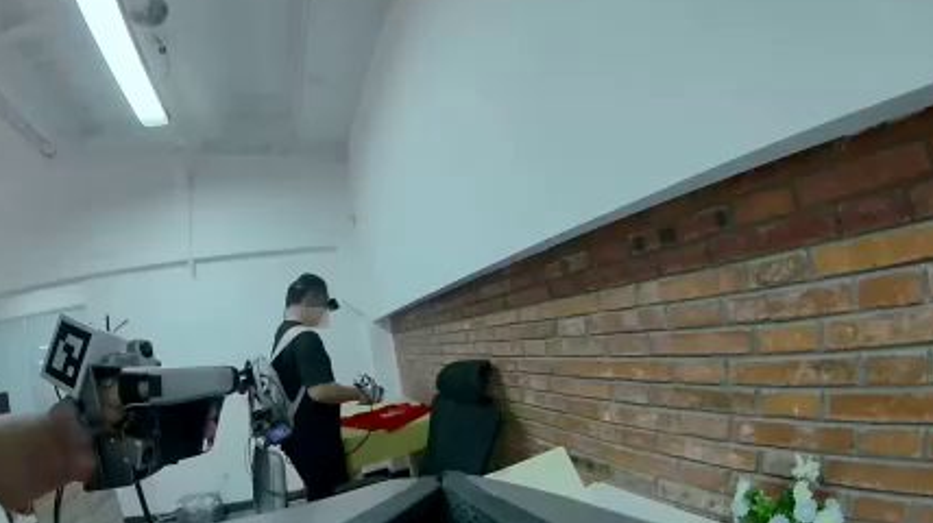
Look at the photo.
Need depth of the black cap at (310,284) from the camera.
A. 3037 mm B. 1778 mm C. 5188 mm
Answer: B. 1778 mm
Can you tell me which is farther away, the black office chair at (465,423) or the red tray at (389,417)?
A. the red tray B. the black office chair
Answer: A. the red tray
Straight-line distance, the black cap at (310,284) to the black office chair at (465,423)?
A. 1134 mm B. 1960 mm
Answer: A. 1134 mm
